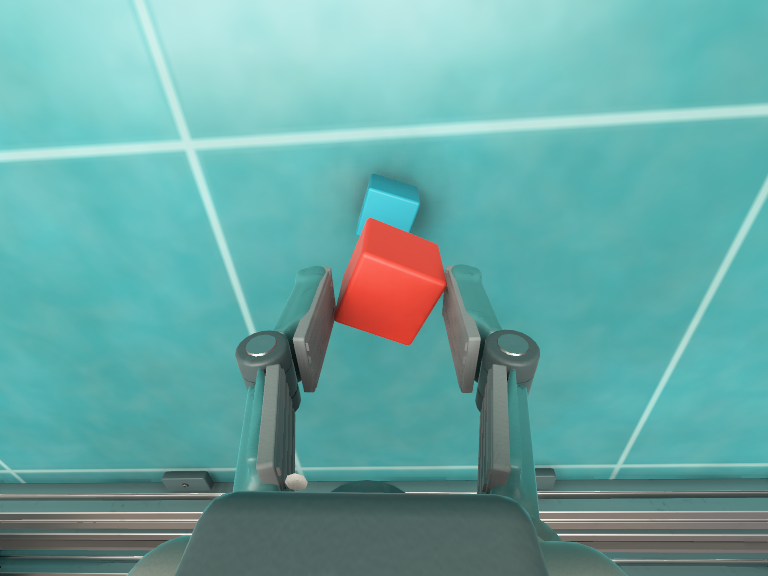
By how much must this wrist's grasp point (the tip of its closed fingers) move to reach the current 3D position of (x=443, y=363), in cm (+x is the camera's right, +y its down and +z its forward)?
(5.7, 6.6, 21.5)

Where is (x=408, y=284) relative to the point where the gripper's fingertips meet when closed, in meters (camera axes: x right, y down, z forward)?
(0.008, -0.010, -0.003)

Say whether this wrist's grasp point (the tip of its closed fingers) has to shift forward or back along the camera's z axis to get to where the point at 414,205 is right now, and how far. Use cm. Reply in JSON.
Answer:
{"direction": "forward", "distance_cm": 9.1}

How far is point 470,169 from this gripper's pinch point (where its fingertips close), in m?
0.16

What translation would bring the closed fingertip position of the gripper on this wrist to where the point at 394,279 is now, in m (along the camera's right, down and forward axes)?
(0.002, -0.012, -0.004)

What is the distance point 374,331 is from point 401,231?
0.148ft

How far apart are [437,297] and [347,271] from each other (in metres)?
0.04

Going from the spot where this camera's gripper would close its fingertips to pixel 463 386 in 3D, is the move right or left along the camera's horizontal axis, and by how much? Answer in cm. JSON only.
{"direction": "right", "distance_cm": 2.4}

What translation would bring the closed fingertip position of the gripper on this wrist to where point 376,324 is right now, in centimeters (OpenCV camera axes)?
(-0.5, 0.6, 0.8)

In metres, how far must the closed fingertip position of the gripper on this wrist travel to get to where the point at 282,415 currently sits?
0.06

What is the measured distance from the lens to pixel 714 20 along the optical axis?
7.87 inches

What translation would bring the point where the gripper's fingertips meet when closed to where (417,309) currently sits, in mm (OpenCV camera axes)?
(12, 0, 3)

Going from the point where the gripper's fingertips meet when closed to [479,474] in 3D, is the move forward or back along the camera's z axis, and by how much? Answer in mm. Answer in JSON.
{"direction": "back", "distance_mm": 47}

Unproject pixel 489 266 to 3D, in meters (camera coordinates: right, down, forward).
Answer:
(0.086, -0.018, 0.290)

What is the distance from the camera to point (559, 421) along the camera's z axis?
395 mm

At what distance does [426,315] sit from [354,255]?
0.131 ft

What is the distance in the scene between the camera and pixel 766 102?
0.22 metres

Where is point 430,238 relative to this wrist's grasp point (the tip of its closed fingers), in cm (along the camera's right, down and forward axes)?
(3.5, -4.7, 14.2)

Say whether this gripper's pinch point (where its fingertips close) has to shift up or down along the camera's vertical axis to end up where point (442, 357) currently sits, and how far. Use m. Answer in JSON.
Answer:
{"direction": "down", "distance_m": 0.059}

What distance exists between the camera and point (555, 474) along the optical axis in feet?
1.44
